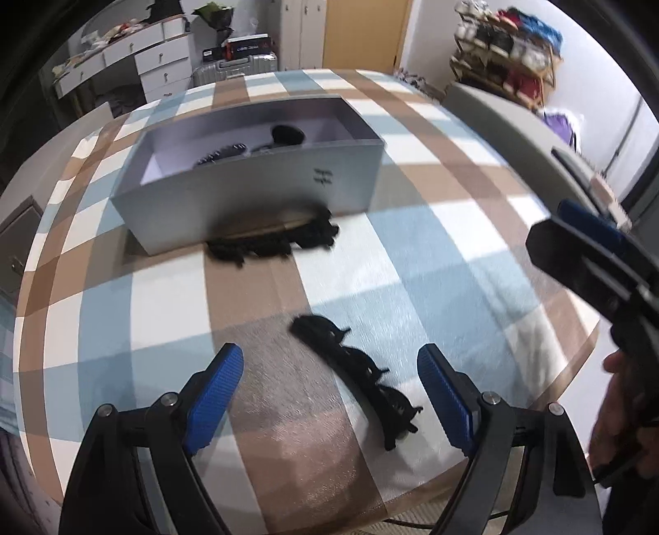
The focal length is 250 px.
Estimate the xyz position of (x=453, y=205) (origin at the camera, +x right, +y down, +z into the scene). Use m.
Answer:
(0.117, -0.072, 0.214)

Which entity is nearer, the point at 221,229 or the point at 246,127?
the point at 221,229

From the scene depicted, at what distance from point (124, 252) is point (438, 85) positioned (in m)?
2.324

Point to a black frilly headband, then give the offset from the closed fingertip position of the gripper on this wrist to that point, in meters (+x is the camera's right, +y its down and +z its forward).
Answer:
(272,239), offset (-0.038, -0.063, 0.034)

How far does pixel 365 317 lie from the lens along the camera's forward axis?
0.505ft

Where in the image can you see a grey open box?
(255, 185)

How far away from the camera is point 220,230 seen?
0.548 feet

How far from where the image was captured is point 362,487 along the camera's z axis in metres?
0.103

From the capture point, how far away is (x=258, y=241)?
0.163 m

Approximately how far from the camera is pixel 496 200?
0.762ft

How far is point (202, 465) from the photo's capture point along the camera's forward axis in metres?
0.100

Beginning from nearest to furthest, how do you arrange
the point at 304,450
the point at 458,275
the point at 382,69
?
the point at 304,450 < the point at 458,275 < the point at 382,69

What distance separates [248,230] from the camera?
0.177 metres

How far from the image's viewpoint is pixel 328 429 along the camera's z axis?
11.9 cm

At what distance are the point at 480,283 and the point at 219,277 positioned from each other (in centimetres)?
19.2

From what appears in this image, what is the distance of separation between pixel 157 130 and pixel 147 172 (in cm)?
4.0

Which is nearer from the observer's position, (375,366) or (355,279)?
(375,366)

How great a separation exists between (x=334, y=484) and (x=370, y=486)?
0.020 meters

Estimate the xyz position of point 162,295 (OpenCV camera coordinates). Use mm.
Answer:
(-116, 10, 148)
